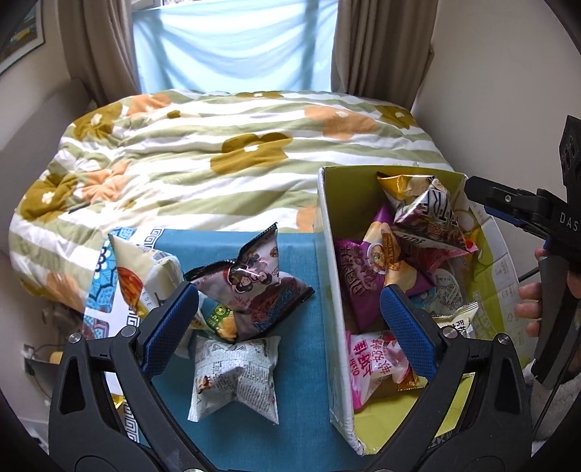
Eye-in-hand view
the pink sweet packet depth (from camera) = 19.5 centimetres
snack bag (x, y) = (142, 276)
the purple crisp bag located at (367, 276) depth (from camera) = 23.8 centimetres
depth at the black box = Not found
